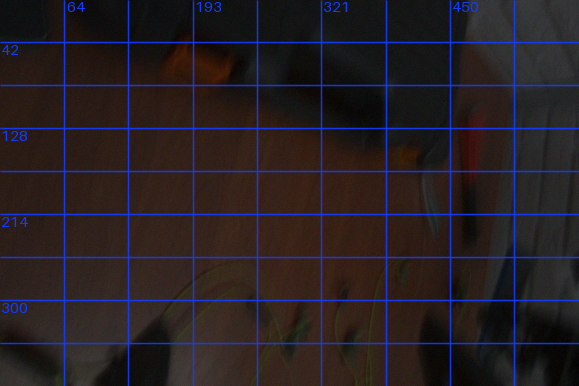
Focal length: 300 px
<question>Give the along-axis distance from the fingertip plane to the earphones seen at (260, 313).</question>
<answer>12.6 cm</answer>
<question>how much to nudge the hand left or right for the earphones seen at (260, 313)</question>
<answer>left: 3.5 cm</answer>
